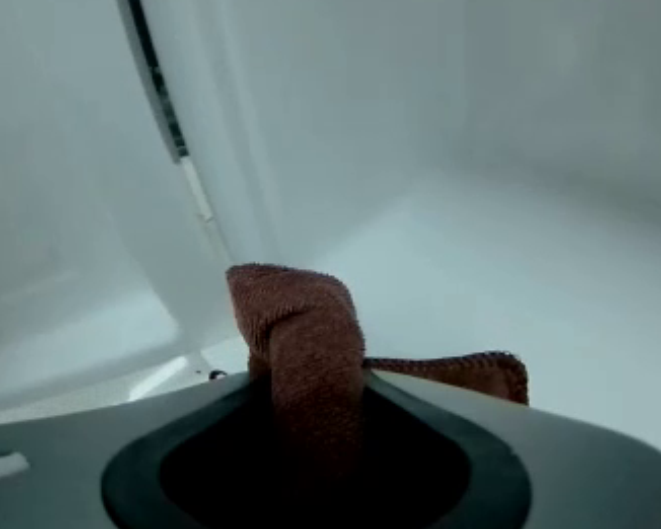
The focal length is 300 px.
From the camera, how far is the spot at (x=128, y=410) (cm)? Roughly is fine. Approximately 7 cm
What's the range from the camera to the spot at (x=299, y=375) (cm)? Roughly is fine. Approximately 9 cm
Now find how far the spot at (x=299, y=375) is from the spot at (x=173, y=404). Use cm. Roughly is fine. Approximately 4 cm
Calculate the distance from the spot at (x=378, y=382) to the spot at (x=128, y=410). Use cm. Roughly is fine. Approximately 7 cm
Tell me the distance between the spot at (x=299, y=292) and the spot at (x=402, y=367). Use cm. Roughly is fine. Approximately 5 cm
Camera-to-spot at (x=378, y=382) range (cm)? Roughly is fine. Approximately 10 cm
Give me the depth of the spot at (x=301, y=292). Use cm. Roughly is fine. Approximately 10 cm
